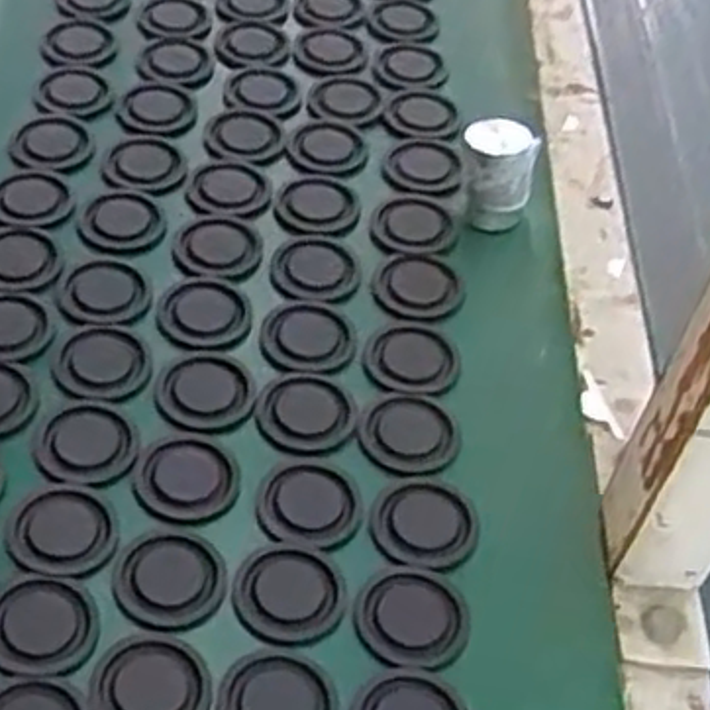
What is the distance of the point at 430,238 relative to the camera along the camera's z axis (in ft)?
2.092

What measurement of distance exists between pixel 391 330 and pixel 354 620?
16.8 cm

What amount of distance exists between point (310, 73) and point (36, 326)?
25.9cm

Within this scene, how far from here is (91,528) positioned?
499mm

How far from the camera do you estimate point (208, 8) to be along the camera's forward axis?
767mm

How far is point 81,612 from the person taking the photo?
1.546ft

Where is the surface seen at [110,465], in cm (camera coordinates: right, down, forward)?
(-10.8, 4.9, 52.2)

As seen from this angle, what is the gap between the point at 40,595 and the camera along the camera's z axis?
473mm

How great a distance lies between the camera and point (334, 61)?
744mm

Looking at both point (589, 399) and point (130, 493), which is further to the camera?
point (589, 399)

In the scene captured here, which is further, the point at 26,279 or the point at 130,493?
the point at 26,279

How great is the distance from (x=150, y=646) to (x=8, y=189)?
11.02 inches

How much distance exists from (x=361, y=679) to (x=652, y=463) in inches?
5.62

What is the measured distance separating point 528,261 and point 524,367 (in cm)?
6.9

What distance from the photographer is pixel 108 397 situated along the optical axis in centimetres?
54.6

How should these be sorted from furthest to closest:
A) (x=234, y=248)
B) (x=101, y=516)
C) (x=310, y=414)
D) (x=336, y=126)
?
1. (x=336, y=126)
2. (x=234, y=248)
3. (x=310, y=414)
4. (x=101, y=516)

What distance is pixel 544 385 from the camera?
58.4 cm

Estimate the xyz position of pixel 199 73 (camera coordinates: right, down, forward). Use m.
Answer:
(-0.094, -0.169, 0.727)

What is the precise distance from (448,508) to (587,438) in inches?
3.33

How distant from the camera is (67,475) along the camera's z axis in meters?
0.516

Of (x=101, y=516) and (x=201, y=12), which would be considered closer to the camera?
(x=101, y=516)

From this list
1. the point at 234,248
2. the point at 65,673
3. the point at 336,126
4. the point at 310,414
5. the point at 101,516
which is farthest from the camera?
the point at 336,126

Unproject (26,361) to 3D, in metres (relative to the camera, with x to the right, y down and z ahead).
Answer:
(-0.154, 0.003, 0.552)
